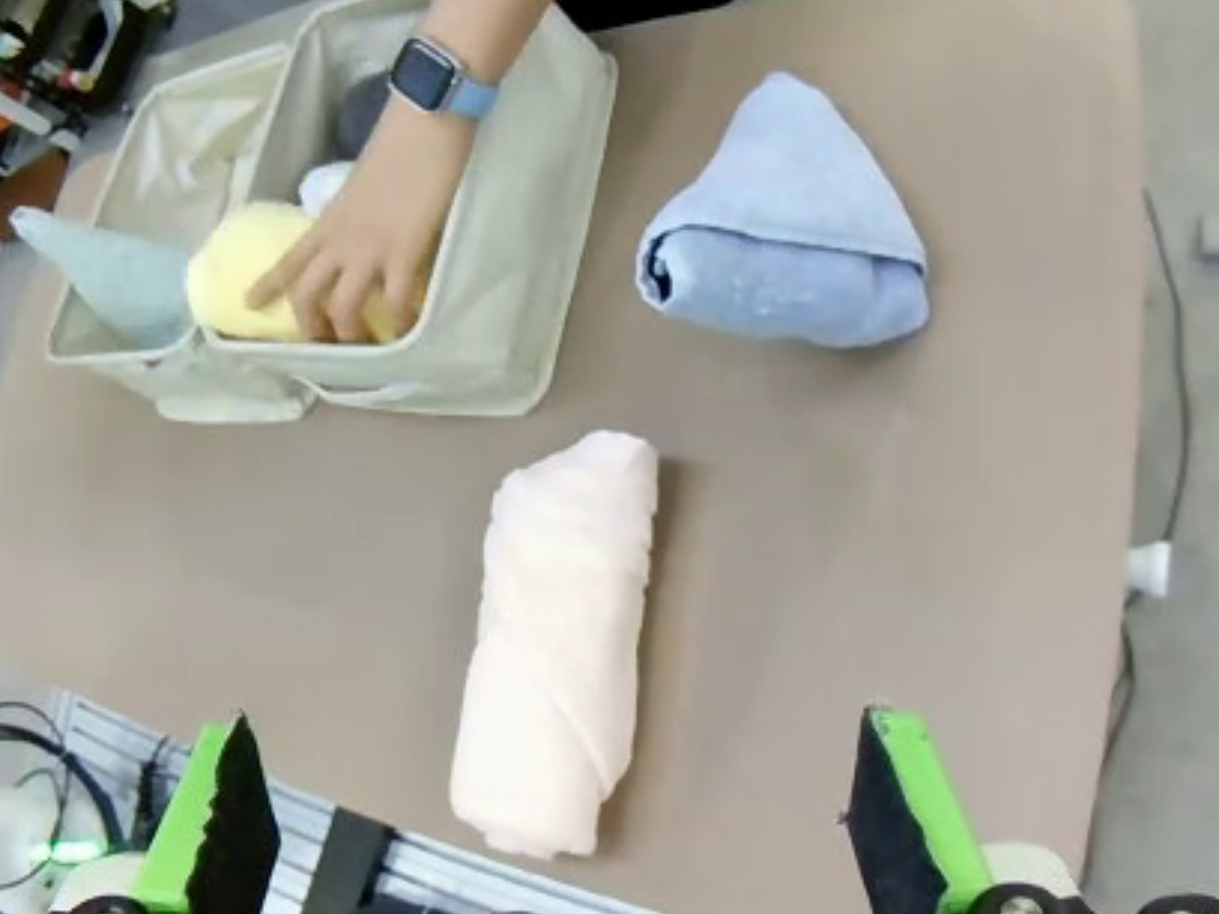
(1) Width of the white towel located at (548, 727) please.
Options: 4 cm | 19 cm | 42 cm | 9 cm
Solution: 9 cm
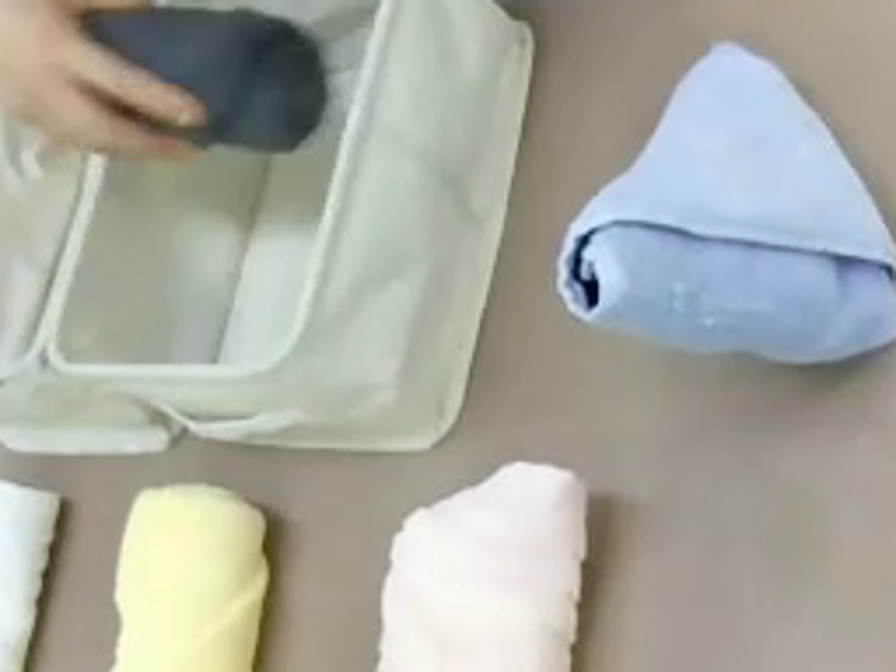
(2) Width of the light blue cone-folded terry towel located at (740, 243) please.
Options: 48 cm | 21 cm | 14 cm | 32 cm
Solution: 14 cm
